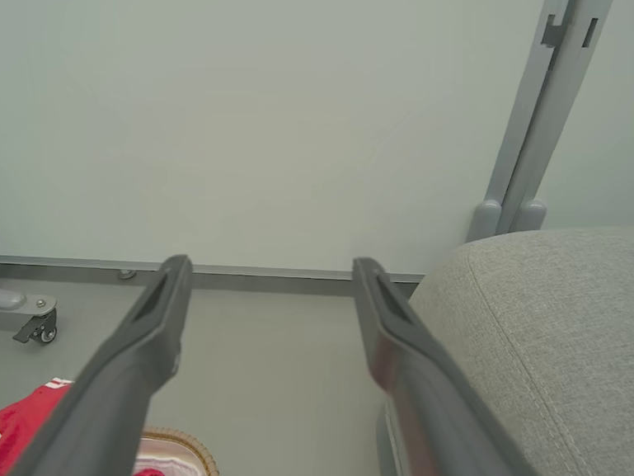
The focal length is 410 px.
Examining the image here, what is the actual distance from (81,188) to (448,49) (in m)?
0.61

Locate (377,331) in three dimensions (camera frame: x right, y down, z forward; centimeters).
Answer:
(1.2, 2.0, 8.8)

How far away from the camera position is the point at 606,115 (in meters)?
0.61

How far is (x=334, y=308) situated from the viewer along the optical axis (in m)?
0.79

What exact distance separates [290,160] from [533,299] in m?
0.40

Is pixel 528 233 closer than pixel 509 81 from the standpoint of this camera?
Yes

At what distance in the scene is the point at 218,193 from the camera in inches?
26.21

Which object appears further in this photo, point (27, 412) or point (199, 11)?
point (199, 11)

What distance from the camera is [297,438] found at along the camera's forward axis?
57.2cm

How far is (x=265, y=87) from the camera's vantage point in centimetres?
57.2

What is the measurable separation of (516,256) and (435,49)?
317 mm

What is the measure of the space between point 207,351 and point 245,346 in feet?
0.22

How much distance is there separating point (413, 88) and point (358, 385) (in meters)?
0.45

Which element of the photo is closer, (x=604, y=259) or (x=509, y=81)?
(x=604, y=259)

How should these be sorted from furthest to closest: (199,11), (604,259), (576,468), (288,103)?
(288,103)
(199,11)
(604,259)
(576,468)

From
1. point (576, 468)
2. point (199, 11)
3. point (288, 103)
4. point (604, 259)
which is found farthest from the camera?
point (288, 103)

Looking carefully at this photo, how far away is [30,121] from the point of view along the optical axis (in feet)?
1.91

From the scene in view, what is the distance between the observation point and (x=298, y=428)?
58.5 cm

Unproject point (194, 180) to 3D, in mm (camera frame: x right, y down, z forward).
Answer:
(-203, -96, 650)

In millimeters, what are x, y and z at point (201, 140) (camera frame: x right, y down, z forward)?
(-180, -152, 612)

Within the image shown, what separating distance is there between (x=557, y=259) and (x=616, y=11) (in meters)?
0.38

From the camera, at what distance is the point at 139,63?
54.3 cm

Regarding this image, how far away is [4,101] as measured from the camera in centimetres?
56.1
